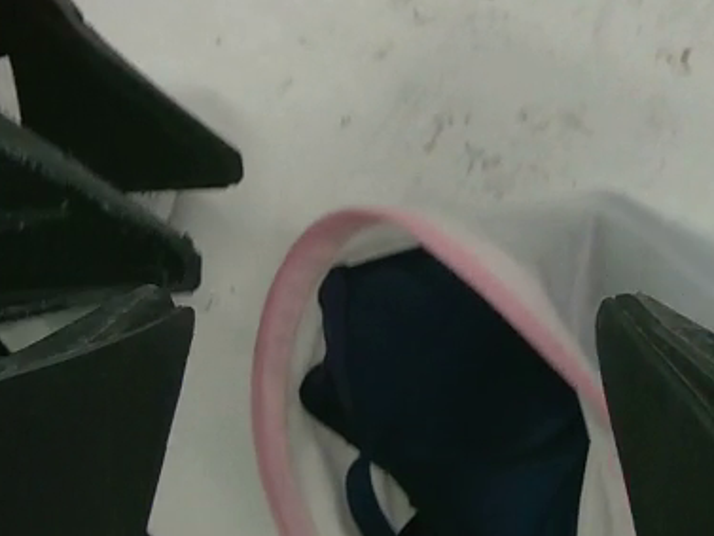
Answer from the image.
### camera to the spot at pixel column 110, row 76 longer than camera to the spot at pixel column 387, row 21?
Nope.

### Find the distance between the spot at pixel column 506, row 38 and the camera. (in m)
0.445 metres.

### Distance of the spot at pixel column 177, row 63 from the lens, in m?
0.570 metres.

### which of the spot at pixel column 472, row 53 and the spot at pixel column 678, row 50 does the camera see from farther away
The spot at pixel column 472, row 53.

